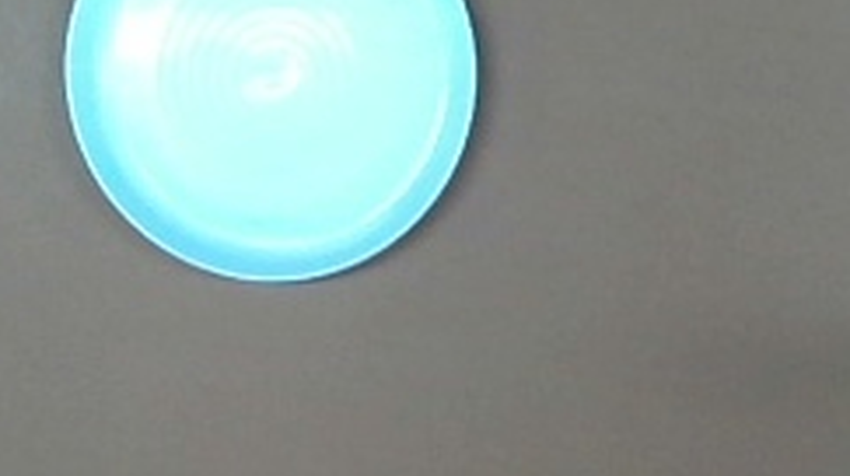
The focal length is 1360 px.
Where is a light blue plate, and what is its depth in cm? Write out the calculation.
Pixel: (267, 64)
Edges: (64, 70), (473, 70)
Span in pixels = 473 - 64 = 409 px
True span ~ 18.4 cm
Distance = focal length * true span / span in pixels = 1360 * 18.4 / 409 = 61.2 cm
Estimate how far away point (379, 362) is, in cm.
64.5
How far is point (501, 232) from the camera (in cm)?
63.5
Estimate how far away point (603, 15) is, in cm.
61.7
